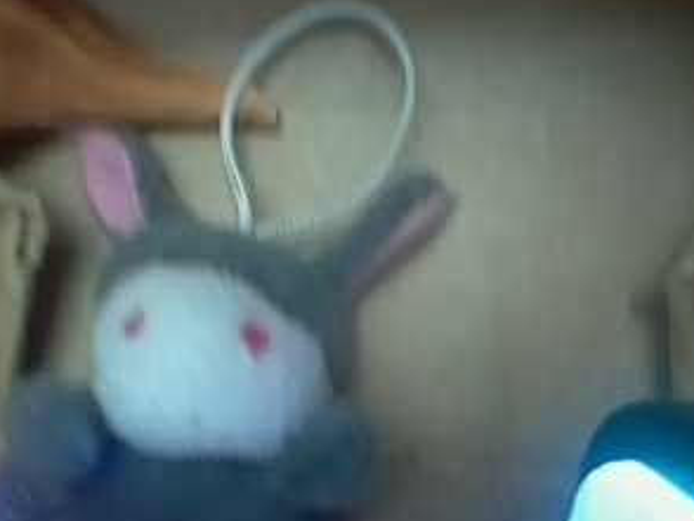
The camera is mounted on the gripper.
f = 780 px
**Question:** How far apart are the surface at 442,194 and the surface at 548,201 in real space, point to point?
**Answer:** Roughly 1.9 cm

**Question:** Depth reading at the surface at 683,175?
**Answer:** Roughly 13.7 cm

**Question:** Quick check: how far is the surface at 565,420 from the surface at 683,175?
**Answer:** Roughly 4.6 cm

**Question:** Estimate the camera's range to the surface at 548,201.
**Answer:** Roughly 13.6 cm

